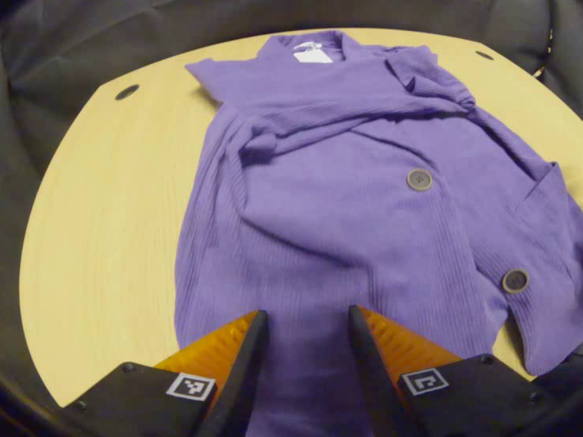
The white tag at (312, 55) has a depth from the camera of 35.4 centimetres.
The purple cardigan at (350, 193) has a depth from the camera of 20.1 centimetres.
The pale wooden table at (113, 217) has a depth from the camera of 22.1 centimetres.
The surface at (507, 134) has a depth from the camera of 21.2 centimetres.
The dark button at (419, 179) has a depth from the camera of 19.4 centimetres.
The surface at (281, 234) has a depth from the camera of 18.5 centimetres.
